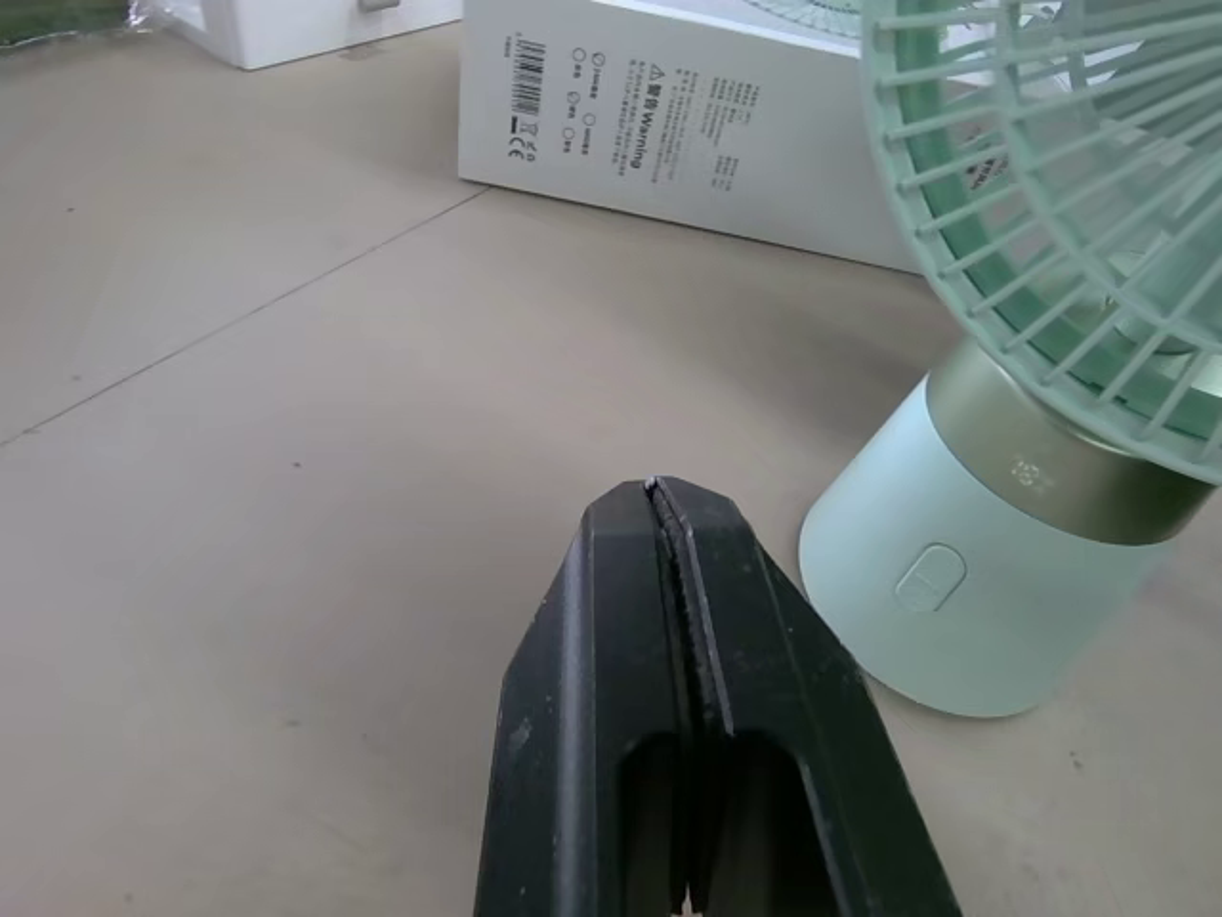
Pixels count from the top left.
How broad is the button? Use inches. 0.4
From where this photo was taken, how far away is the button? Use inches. 7.1
